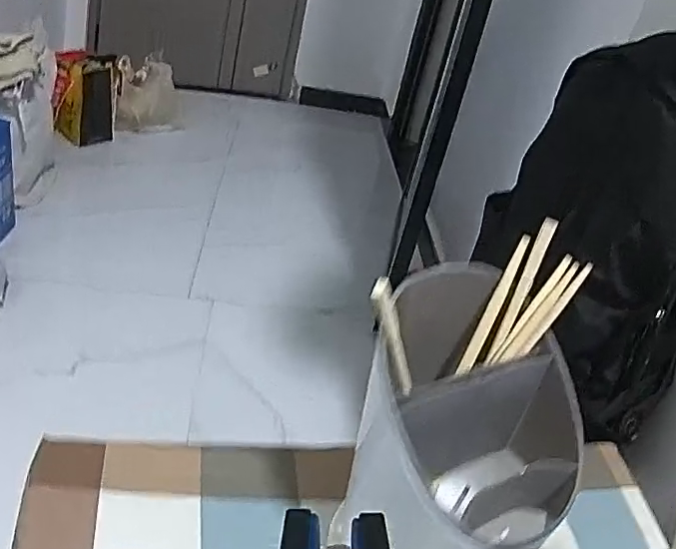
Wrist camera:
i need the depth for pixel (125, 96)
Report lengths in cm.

183.9 cm

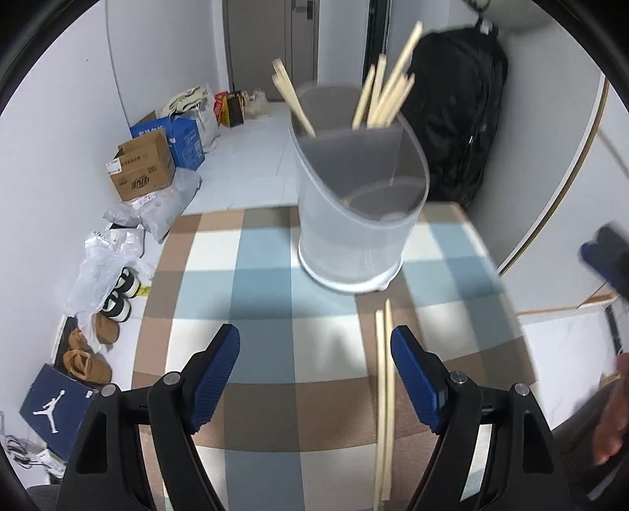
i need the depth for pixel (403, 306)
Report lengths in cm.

23.8 cm

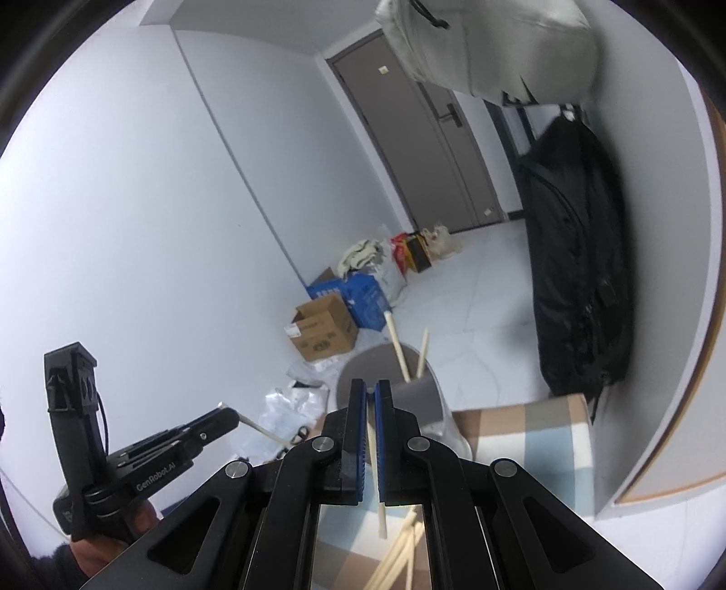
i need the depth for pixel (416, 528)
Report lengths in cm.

25.2 cm

